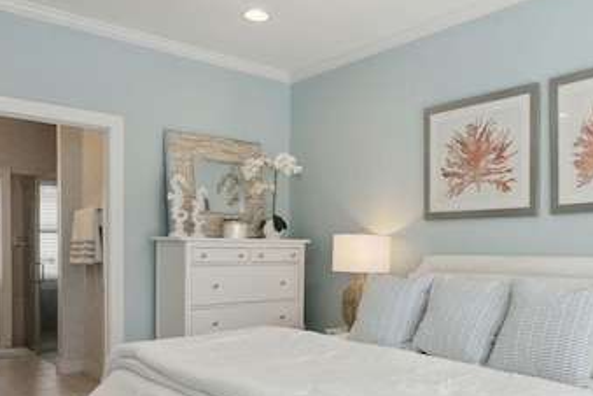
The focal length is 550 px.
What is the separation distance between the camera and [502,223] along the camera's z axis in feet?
10.1

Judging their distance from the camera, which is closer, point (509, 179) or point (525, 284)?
point (525, 284)

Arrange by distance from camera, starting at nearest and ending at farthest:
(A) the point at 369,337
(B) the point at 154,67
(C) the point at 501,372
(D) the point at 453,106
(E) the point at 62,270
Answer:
(C) the point at 501,372
(A) the point at 369,337
(D) the point at 453,106
(B) the point at 154,67
(E) the point at 62,270

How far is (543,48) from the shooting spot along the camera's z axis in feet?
9.67

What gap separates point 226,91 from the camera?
179 inches

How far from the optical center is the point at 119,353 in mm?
2406

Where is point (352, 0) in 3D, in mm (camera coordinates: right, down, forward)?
(351, -1157, 3368)

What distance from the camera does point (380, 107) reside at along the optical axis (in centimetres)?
400

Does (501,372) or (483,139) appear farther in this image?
(483,139)

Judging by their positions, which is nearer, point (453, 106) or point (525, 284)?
point (525, 284)

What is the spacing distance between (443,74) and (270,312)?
2.08 m

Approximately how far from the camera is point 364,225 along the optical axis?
4.09m

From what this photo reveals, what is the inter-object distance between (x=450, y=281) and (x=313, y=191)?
2098 mm

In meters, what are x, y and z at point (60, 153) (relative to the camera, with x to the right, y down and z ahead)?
(-2.15, -0.39, 5.58)

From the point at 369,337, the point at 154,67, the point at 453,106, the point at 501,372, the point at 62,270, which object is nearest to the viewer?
the point at 501,372

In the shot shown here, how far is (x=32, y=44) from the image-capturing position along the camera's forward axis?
378cm

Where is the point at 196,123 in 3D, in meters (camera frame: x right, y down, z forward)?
(-0.72, -0.55, 4.38)

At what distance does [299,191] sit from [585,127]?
2.52 meters

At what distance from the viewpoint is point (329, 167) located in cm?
442

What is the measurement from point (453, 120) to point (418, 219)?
697 mm

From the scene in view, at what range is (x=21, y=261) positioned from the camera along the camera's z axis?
710 centimetres

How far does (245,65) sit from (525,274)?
2.82m

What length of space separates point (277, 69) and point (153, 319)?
2220mm
